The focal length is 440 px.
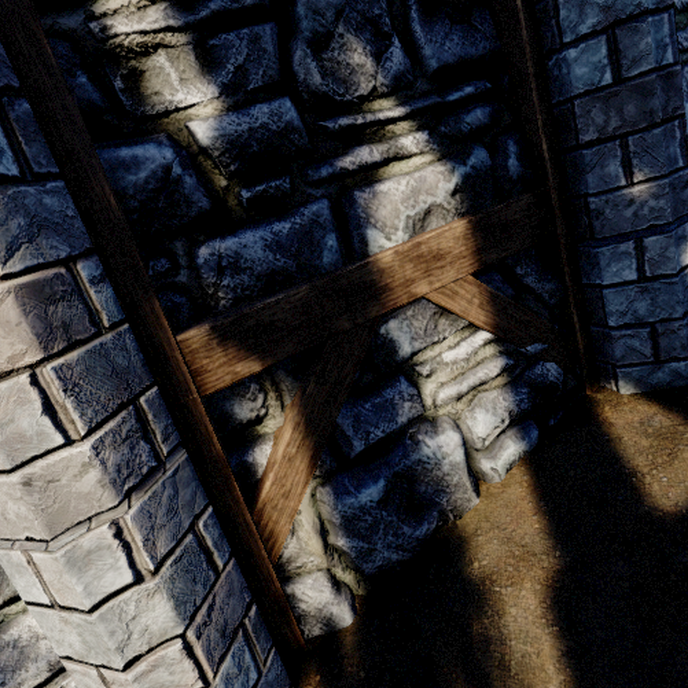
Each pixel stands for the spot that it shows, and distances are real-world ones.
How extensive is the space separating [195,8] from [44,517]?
6.43 feet

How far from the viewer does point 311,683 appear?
209 cm

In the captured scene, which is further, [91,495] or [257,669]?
[257,669]

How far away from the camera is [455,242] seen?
222cm

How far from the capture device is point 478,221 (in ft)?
7.42

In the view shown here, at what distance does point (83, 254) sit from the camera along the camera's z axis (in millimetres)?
1320

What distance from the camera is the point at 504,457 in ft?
8.36

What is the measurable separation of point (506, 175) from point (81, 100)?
205cm

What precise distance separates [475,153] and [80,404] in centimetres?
213

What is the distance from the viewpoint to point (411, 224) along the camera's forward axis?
7.17ft

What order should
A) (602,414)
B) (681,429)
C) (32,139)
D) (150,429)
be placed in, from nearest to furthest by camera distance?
(32,139) < (150,429) < (681,429) < (602,414)

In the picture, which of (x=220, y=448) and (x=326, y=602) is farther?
(x=326, y=602)

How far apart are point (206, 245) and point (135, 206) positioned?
0.32m

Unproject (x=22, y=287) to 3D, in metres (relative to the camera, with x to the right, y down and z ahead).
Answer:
(-0.88, -0.16, 1.14)

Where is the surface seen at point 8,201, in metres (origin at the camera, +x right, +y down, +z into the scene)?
(-0.92, -0.39, 1.13)

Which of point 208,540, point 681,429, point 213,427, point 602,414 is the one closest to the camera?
point 208,540

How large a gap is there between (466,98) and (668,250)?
1302mm

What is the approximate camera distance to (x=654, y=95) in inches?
82.1

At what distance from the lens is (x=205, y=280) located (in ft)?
6.16

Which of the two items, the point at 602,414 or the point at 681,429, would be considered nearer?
the point at 681,429

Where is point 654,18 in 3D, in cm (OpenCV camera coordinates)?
(142, -150, 201)

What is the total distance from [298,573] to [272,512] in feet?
1.29

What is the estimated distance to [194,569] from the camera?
158 centimetres
